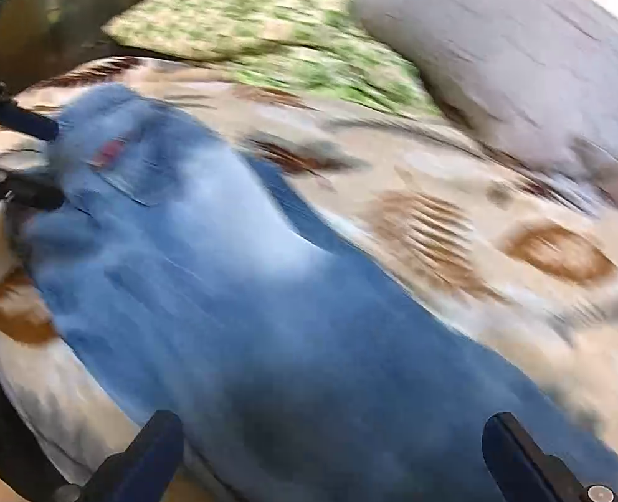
1. Farther one, pixel 473,235 or pixel 61,402?
pixel 473,235
2. Range to pixel 73,433?
about 7.6 in
3. What's nearer the camera in this picture, pixel 399,30 or pixel 451,187?
pixel 451,187
4. Pixel 458,89 is less than 9 in from camera, true?
no
5. Depth to pixel 607,142, please.
about 16.9 in
